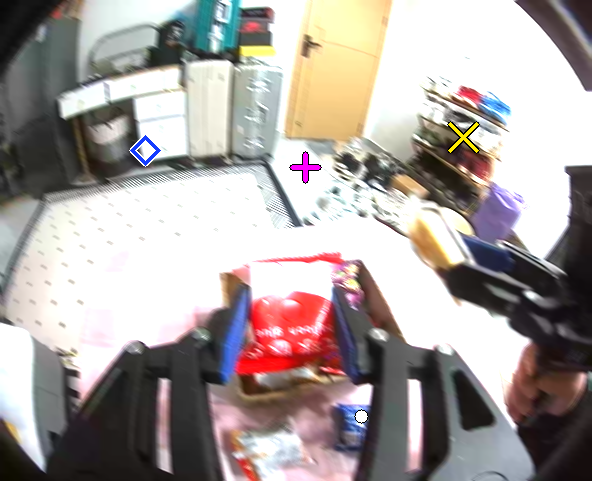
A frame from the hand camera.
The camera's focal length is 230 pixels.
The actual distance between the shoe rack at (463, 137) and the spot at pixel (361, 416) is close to 1.55 m.
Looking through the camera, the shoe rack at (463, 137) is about 1.04 m away.
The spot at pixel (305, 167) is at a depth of 1.72 m.
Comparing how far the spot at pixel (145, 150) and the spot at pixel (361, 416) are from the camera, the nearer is the spot at pixel (361, 416).
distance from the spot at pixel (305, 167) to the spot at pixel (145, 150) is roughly 1.22 m
